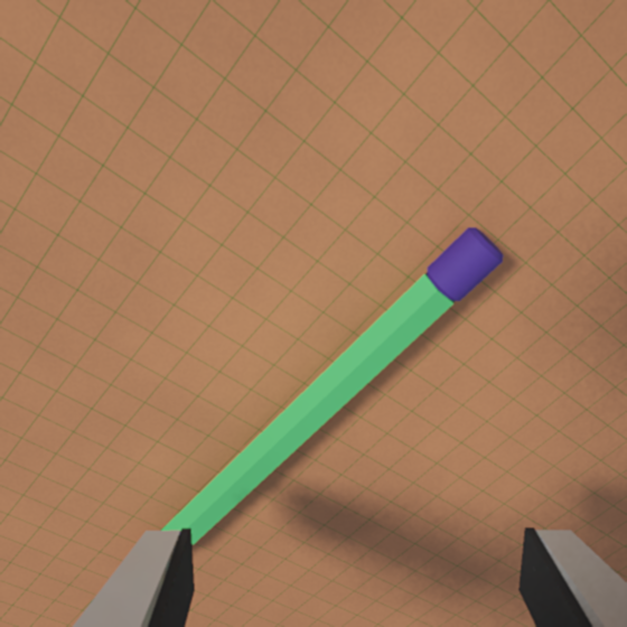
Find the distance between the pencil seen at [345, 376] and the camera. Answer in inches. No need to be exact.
It's 6 in away.
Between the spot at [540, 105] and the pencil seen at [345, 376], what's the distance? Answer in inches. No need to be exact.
Just about 3 in.
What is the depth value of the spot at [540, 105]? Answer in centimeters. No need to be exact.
Maybe 12 cm.
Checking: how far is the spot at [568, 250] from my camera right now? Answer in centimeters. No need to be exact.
Depth: 14 cm.
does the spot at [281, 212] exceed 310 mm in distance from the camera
no
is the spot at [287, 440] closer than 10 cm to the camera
no
